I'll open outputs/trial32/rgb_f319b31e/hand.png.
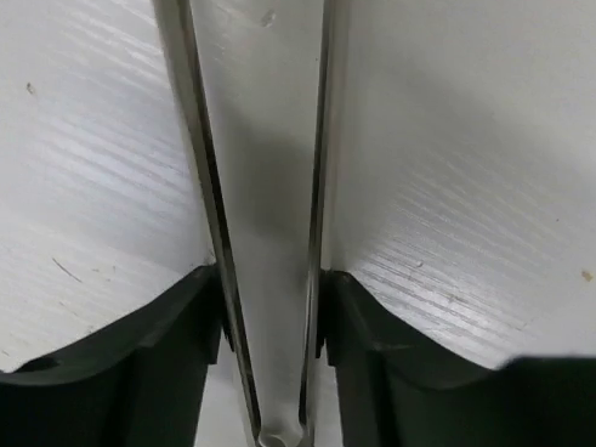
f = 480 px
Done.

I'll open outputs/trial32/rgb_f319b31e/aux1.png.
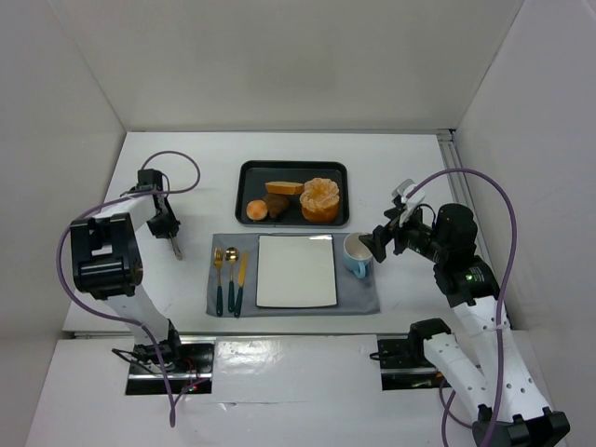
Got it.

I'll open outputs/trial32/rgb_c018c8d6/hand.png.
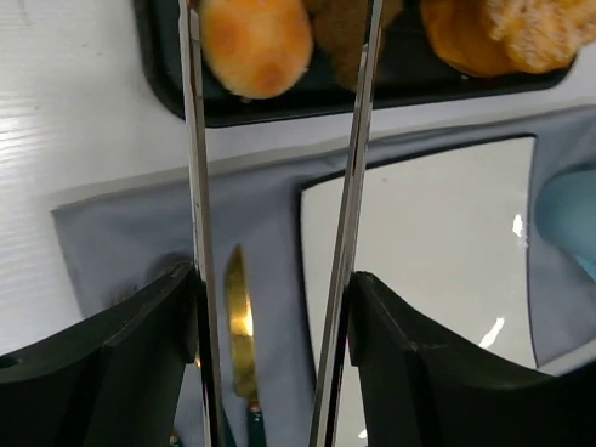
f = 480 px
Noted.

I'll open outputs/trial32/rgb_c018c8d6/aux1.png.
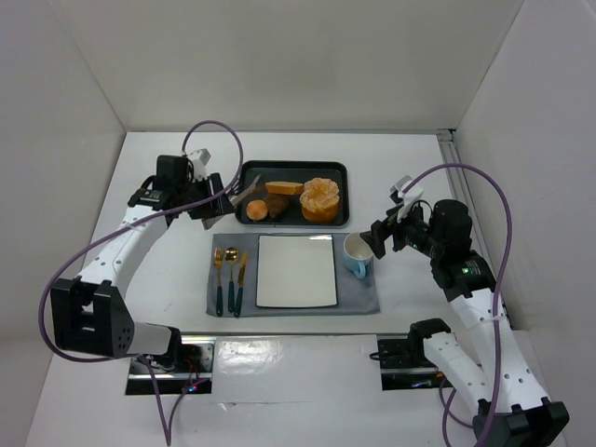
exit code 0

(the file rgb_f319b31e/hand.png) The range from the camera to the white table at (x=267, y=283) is 5.9 inches.
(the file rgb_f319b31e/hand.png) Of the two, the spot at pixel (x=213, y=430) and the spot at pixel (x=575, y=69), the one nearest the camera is the spot at pixel (x=575, y=69).
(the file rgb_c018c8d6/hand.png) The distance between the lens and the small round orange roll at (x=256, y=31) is 9.8 inches.
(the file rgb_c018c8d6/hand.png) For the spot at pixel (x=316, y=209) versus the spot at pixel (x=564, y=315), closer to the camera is the spot at pixel (x=316, y=209).
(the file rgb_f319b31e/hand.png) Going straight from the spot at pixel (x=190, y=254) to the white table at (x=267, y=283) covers 1.0 inches.
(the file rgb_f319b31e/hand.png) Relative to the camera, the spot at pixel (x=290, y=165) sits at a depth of 5.2 inches.
